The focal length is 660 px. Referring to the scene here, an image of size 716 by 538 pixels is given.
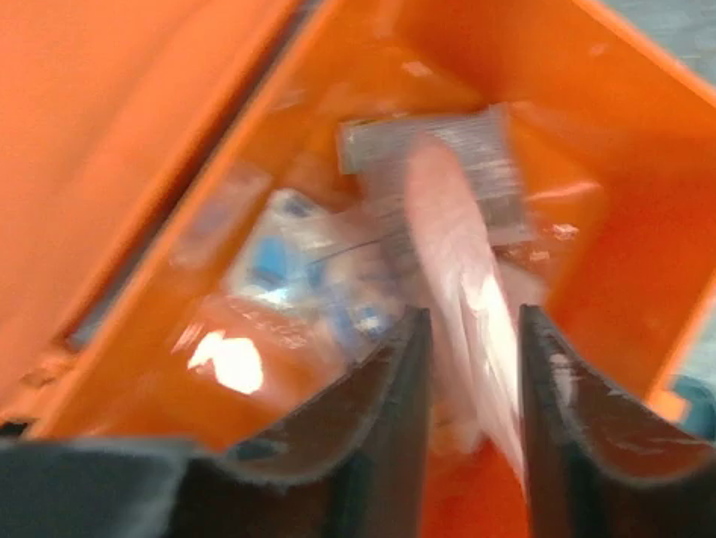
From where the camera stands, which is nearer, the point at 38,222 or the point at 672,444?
the point at 672,444

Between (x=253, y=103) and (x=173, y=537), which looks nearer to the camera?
(x=173, y=537)

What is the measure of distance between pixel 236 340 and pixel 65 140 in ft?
0.386

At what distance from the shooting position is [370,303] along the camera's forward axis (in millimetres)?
278

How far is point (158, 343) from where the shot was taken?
282 mm

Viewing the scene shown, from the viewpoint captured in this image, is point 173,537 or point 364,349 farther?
point 364,349

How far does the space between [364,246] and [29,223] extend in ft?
0.390

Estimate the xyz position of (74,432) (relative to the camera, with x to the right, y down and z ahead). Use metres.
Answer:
(-0.085, 0.050, 0.223)

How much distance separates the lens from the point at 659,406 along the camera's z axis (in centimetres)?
20.0

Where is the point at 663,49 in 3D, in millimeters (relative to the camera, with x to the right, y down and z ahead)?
(165, -119, 326)

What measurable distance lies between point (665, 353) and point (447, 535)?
13.2cm

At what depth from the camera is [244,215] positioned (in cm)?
29.9

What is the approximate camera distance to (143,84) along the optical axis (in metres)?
0.209

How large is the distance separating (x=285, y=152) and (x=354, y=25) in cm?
6.7

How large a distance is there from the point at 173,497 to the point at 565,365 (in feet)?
0.255

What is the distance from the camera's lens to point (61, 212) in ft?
0.693

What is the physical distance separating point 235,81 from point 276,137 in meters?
0.050

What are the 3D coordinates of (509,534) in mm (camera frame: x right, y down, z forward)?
(57, 99, 242)

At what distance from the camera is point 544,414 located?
0.086 meters

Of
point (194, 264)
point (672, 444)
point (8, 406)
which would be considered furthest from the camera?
point (194, 264)

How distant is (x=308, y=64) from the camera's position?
0.207 metres

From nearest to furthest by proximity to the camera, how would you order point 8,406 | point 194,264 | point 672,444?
point 672,444 < point 8,406 < point 194,264

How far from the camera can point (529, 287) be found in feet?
1.029
